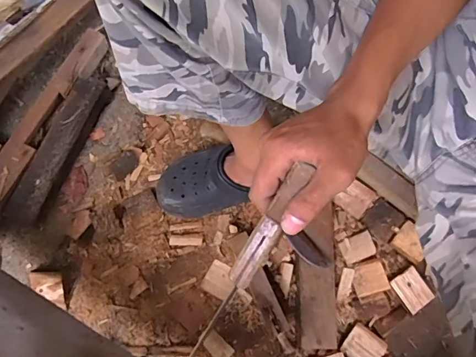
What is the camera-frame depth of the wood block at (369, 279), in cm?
76.8
